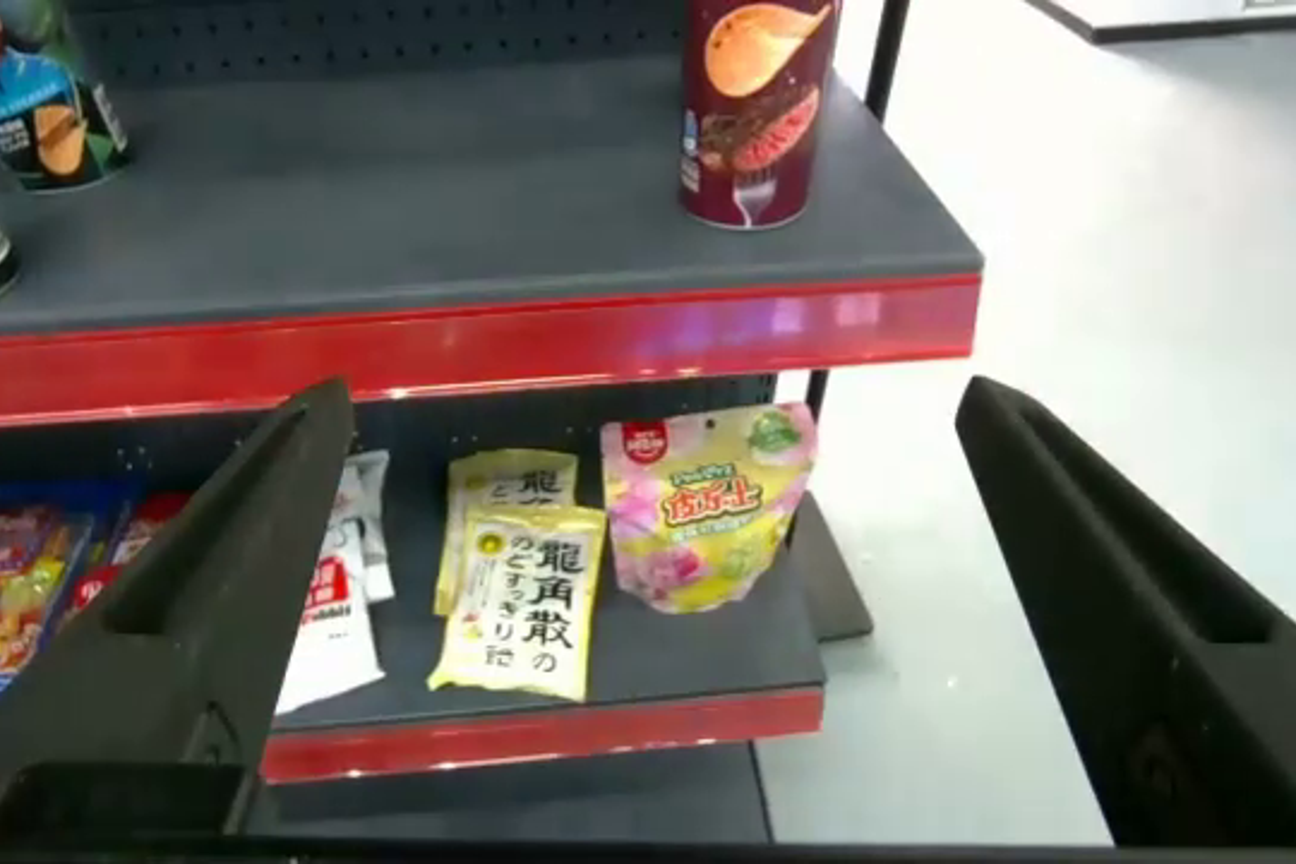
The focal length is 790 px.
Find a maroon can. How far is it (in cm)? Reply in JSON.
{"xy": [757, 109], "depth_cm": 34.7}
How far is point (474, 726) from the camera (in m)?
0.676
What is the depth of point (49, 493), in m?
0.789
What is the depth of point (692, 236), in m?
0.384
